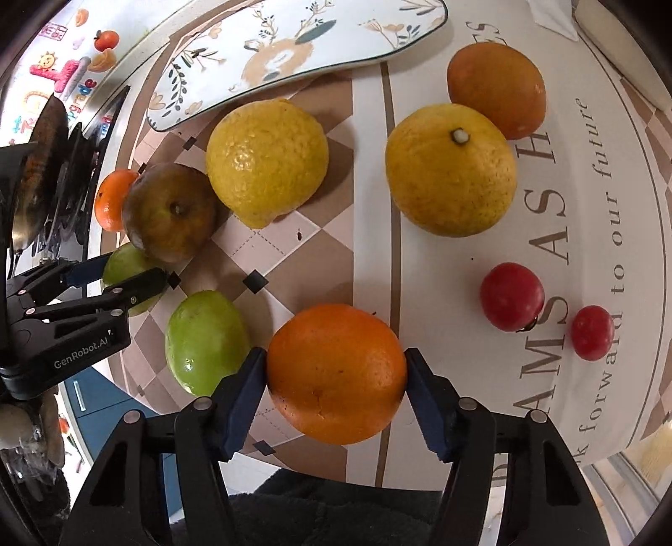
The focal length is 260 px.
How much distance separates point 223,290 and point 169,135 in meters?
0.17

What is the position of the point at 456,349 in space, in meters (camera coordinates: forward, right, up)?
(0.111, 0.058, -0.030)

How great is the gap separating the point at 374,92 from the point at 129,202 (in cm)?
15.2

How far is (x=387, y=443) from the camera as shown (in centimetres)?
12.2

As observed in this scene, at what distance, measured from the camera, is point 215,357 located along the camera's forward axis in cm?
11.4

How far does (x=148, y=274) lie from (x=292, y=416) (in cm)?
12.7

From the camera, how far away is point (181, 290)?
0.546 feet

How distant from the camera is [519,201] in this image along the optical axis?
9.9 cm

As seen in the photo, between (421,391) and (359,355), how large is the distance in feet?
0.09

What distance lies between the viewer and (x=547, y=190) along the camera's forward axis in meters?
0.09

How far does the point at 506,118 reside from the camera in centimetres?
7.2

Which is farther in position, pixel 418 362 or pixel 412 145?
pixel 418 362

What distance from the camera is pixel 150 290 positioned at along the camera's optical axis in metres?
0.14

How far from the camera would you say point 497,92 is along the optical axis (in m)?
0.06

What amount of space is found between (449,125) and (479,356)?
3.95 inches

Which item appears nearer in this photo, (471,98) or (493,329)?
(471,98)

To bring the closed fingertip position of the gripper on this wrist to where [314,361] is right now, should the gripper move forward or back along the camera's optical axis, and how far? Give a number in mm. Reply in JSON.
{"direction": "back", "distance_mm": 41}

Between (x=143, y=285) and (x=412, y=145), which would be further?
(x=143, y=285)

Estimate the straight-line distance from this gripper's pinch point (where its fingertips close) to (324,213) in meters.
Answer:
0.07

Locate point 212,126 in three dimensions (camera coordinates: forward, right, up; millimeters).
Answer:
(158, -95, 124)

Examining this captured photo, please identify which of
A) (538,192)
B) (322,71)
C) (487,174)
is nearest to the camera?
(487,174)

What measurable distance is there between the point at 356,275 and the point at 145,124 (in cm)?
30.5

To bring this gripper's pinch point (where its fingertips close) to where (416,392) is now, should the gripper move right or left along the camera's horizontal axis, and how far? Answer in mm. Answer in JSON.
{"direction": "right", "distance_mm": 30}

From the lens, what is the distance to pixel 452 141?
0.218 ft

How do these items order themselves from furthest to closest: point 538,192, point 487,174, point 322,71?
1. point 322,71
2. point 538,192
3. point 487,174

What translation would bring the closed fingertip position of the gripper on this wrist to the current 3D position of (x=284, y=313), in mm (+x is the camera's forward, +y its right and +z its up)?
(10, -28, 21)

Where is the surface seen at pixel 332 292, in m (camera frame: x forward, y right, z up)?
(0.130, -0.001, -0.004)
